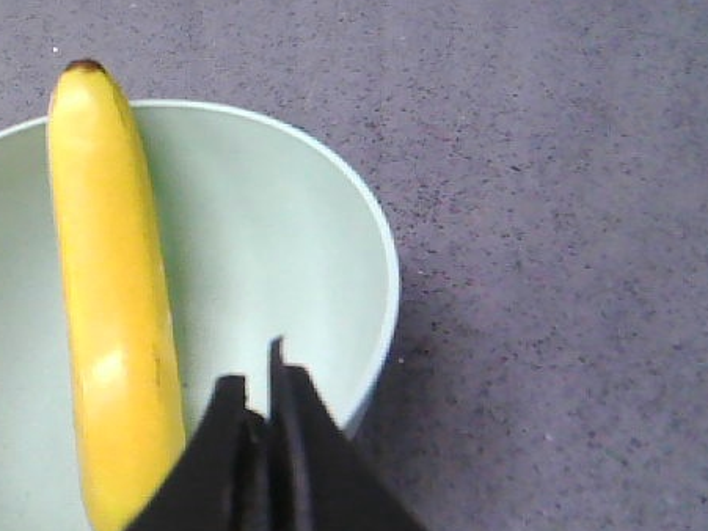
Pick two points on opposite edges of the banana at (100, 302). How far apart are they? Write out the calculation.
Physical size ≈ 3.9 cm
Opposite edges: (64, 306), (167, 295)
Size in the image = √((167 − 64)² + (306 − 295)²) = 104 px
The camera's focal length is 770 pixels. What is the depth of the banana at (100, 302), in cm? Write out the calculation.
Distance from the camera = focal length × physical size / size in the image = 770 × 3.9 / 104 = 28.9 cm
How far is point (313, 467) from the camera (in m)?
0.085
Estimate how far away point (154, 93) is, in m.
0.497
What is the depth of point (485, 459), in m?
0.298
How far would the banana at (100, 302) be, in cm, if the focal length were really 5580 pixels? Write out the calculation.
Distance from the camera = focal length × physical size / size in the image = 5580 × 3.9 / 104 = 209.2 cm
